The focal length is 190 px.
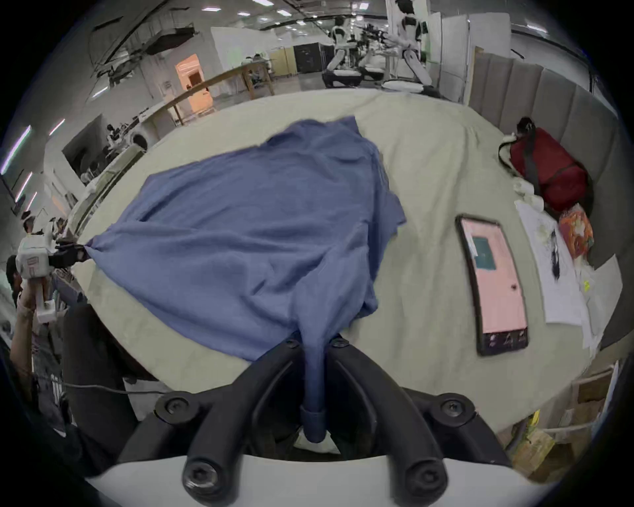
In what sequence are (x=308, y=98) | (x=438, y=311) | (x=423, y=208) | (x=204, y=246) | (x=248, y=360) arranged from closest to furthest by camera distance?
1. (x=248, y=360)
2. (x=438, y=311)
3. (x=204, y=246)
4. (x=423, y=208)
5. (x=308, y=98)

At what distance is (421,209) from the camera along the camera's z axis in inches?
7.91

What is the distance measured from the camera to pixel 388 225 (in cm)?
16.3

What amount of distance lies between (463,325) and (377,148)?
287mm

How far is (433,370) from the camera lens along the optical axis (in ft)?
0.370

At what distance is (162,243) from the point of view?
0.560 feet

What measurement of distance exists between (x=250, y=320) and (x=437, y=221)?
0.709 ft

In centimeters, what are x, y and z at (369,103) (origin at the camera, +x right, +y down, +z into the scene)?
(17.1, -49.1, 47.0)

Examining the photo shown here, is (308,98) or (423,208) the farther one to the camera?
(308,98)

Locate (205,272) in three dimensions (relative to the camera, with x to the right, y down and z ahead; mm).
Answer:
(-98, 16, 146)

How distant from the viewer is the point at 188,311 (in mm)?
130

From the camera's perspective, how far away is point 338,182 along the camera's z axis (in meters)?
0.191

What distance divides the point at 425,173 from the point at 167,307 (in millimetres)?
362

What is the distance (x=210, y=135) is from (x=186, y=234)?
0.565m

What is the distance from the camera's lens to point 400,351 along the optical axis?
12.7 centimetres

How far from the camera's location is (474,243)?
0.162 m

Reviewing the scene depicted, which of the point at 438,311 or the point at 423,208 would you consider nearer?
the point at 438,311

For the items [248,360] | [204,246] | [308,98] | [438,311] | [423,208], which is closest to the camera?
[248,360]

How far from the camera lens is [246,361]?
0.391 ft

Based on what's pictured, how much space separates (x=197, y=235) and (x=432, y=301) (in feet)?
0.773

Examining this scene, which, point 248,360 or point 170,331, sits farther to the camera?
point 170,331

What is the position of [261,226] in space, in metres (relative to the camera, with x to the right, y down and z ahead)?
(-0.051, -0.025, 0.166)
